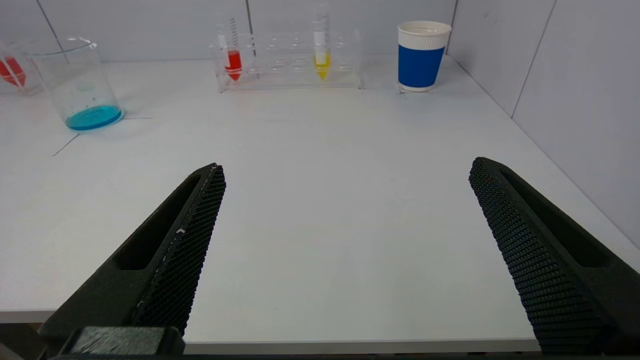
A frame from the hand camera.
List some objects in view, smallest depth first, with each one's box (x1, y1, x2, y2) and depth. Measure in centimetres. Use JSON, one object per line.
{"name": "clear container", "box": [22, 36, 124, 130], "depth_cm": 40.0}
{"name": "blue paper cup", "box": [398, 21, 452, 92], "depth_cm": 46.6}
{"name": "yellow liquid test tube", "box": [314, 52, 331, 80], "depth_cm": 51.8}
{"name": "red liquid test tube", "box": [225, 50, 242, 81], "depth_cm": 53.1}
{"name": "clear test tube rack", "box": [210, 30, 362, 92], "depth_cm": 58.3}

